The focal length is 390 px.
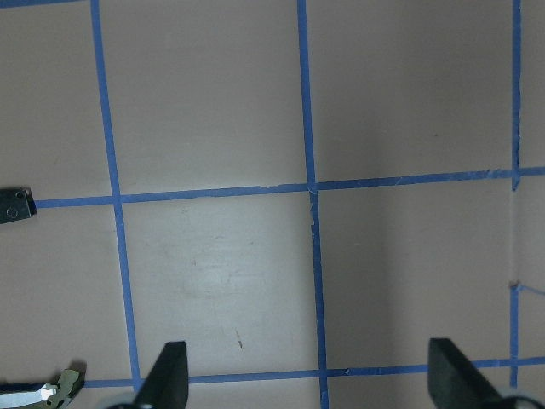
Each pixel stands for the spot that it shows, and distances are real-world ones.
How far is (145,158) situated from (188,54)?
13.3cm

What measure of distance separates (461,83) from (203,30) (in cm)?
30.6

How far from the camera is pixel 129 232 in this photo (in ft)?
1.61

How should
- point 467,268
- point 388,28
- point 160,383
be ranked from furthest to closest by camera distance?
point 467,268, point 388,28, point 160,383

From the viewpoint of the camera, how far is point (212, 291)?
498 millimetres

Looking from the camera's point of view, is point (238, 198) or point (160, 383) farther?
point (238, 198)

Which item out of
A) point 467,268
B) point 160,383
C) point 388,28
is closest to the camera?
point 160,383

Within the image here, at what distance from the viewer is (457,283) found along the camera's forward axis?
0.49 meters

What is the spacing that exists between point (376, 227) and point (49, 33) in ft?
1.49

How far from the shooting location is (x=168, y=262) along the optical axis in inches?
19.46

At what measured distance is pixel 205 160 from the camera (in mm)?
478

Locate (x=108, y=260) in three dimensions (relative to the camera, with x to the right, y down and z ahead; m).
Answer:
(-0.208, 0.068, 0.495)

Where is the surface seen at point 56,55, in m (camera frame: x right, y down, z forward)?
(-0.258, -0.178, 0.466)

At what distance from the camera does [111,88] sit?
0.47 m

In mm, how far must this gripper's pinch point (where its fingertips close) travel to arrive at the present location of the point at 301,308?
346

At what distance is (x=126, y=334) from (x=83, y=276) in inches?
3.61

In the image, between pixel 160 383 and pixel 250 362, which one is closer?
pixel 160 383

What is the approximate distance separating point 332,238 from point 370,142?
0.12 m

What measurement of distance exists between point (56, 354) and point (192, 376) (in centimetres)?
17.8

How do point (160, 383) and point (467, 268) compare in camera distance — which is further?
point (467, 268)

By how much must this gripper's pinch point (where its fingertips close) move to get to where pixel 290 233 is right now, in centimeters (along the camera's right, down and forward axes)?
(0.7, -2.4, 32.6)

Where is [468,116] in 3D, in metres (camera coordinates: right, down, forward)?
(0.228, -0.106, 0.465)

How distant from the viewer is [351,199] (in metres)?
0.48

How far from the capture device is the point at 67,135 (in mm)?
478

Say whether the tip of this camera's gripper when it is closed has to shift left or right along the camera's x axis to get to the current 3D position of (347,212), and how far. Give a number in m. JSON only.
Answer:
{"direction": "right", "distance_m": 0.077}

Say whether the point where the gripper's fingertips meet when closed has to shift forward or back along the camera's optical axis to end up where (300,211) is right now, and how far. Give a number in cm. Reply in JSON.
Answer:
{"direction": "forward", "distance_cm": 32.3}

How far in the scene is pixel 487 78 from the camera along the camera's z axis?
45.9 centimetres
